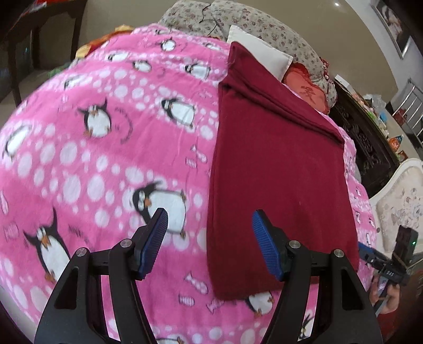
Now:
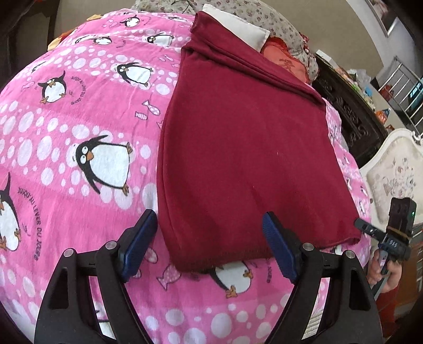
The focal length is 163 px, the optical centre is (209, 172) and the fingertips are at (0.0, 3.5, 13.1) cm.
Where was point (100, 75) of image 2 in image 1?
[146, 111]
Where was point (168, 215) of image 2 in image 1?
[215, 254]
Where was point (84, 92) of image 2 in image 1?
[132, 129]
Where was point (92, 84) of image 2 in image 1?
[138, 120]
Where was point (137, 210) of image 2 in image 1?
[193, 251]
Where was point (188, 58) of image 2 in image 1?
[226, 96]
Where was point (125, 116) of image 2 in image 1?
[176, 162]
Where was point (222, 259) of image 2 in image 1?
[253, 288]
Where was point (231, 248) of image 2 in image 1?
[260, 279]
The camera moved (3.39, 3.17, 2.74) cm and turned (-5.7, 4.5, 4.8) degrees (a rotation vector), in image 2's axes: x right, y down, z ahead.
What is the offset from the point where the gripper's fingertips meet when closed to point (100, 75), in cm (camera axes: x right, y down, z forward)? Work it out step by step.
Same point in image 1: (146, 111)
Lens distortion: too large to triangulate
Depth by eye ≈ 14.1 cm
Right of the camera ≈ -13.5 cm
Down from the camera ≈ -12.0 cm
From the fingertips = (right, down, depth) − fingertips = (-13.5, -12.0, 14.1) − (0.0, 3.5, 13.1) = (-13.5, -15.5, 1.0) cm
Is that point where the fingertips would close? no
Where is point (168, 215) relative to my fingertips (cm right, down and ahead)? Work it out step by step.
Same point in image 1: (215, 254)
Lens distortion: too large to triangulate
Depth by eye ≈ 11.2 cm
Right of the camera ≈ -3.0 cm
Down from the camera ≈ 3.1 cm
From the fingertips = (right, down, depth) − fingertips = (-3.0, 3.1, 11.2) − (0.0, 3.5, 13.1) = (-3.0, -0.4, -1.9) cm
Is that point where the fingertips would close? maybe
